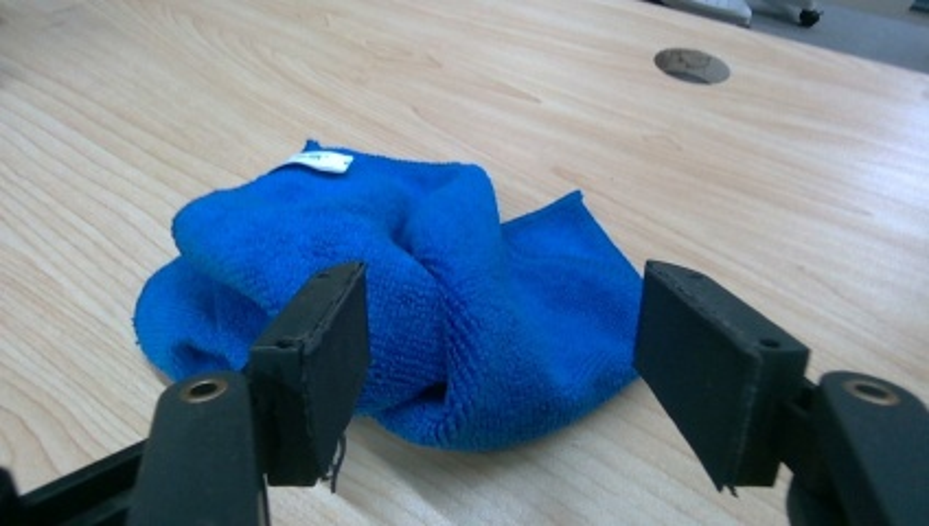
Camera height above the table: 154 mm
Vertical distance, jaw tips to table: 64 mm
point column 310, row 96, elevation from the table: 0 mm
